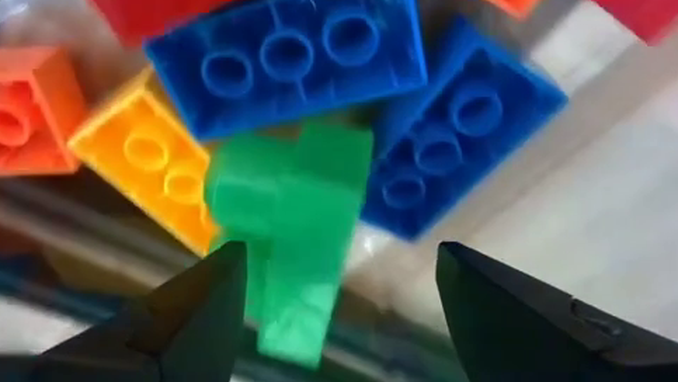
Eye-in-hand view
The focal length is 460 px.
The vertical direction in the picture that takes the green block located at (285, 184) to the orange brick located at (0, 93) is up.
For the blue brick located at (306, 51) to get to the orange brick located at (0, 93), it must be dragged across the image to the left.
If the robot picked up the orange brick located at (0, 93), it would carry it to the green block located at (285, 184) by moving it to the right in the frame.
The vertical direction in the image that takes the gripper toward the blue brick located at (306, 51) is up.
